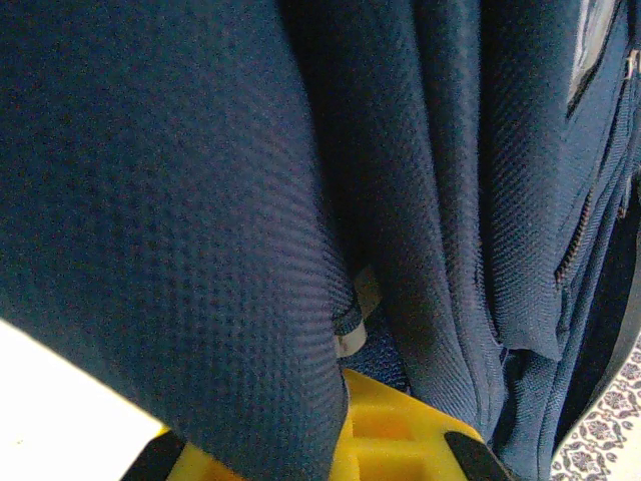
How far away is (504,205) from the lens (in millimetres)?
95

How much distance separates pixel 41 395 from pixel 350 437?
0.459ft

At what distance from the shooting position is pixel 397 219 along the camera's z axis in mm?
78

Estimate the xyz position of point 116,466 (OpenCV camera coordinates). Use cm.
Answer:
(-8.9, 10.0, 17.6)

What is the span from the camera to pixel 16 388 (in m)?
0.141

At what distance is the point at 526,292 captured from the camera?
111 mm

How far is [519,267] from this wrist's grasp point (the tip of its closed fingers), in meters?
0.062

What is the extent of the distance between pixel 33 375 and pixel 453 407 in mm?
147

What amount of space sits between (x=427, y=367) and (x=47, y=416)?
0.476ft

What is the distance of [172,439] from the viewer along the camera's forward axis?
61mm

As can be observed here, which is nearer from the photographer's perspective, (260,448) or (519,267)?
(260,448)

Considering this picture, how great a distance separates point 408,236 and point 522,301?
55 mm

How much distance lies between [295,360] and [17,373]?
13.6 centimetres

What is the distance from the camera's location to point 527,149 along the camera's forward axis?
8.6cm

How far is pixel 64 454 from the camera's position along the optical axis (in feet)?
0.523

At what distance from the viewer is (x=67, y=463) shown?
161 millimetres

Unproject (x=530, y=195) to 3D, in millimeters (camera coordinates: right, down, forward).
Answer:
(52, -12, 94)

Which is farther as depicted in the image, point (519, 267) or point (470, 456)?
point (519, 267)

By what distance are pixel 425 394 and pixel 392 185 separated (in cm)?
6.5

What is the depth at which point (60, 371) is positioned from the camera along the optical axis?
14.9 cm

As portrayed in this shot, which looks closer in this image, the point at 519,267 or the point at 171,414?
the point at 171,414

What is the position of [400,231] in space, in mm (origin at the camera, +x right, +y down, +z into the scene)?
(17, -2, 80)

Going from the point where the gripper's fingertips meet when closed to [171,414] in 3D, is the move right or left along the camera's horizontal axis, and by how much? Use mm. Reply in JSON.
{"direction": "left", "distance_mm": 18}

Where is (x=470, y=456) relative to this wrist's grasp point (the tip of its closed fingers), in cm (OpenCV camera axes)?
(2.2, -0.3, -3.6)
